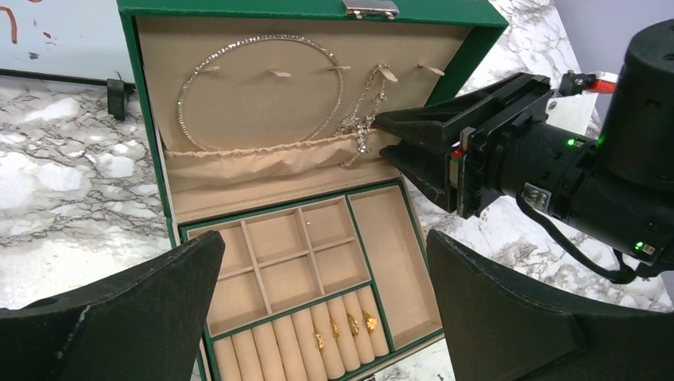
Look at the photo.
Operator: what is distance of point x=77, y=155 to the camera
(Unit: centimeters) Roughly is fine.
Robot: 30 centimeters
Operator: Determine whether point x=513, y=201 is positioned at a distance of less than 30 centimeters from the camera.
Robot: No
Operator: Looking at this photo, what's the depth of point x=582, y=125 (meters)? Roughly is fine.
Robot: 0.29 meters
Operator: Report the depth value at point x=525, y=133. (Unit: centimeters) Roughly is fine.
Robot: 23 centimeters
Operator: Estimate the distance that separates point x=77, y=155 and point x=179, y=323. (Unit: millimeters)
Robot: 276 millimeters
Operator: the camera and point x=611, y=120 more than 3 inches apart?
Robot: Yes
